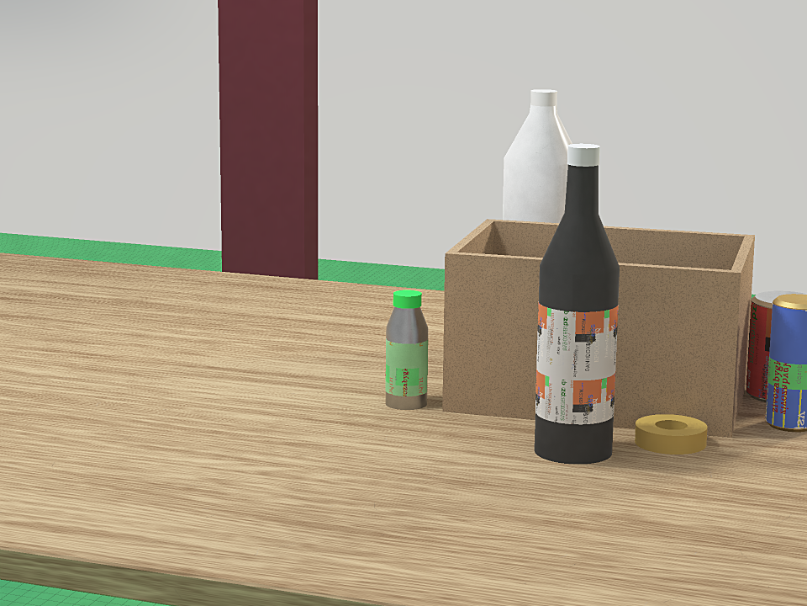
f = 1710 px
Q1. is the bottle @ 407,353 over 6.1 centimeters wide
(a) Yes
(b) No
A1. b

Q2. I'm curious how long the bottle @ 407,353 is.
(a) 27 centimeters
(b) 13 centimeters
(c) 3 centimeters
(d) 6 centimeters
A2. b

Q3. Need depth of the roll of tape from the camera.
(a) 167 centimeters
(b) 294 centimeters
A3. a

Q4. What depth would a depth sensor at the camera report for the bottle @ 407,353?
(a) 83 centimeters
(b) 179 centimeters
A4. b

